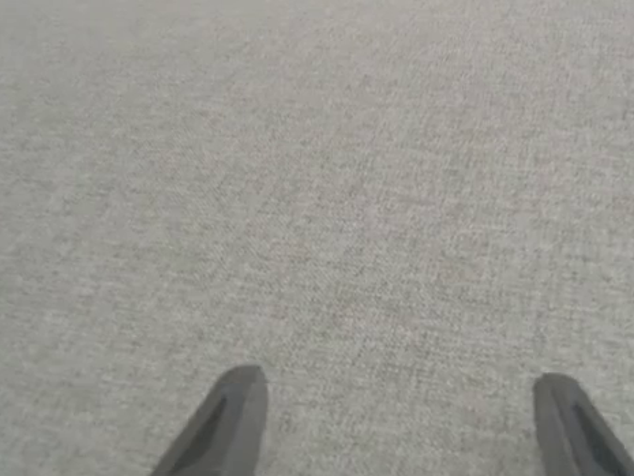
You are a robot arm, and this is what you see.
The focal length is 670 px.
In this image, the depth of the spot at pixel column 364, row 407 is roughly 4.4 inches.
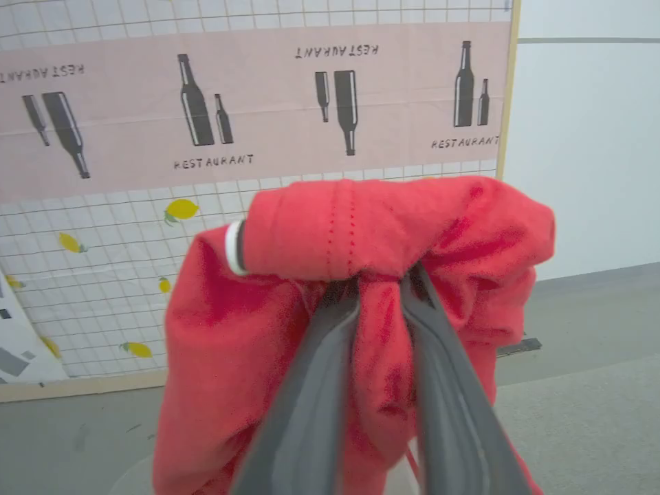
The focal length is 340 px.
In this image, the depth of the spot at pixel column 560, row 328 is roughly 41.9 inches.
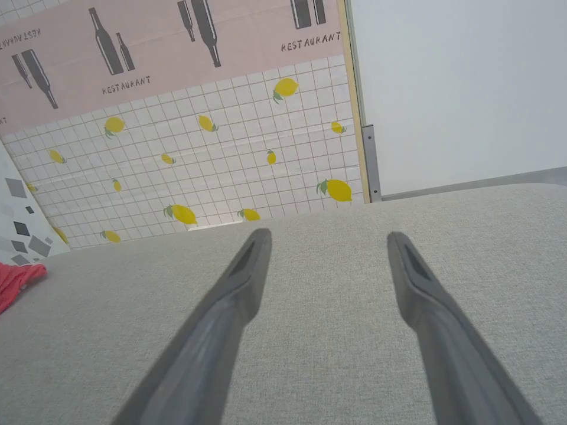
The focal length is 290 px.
In this image, the depth of the white wall board at column 501, row 88 is roughly 36.3 inches.
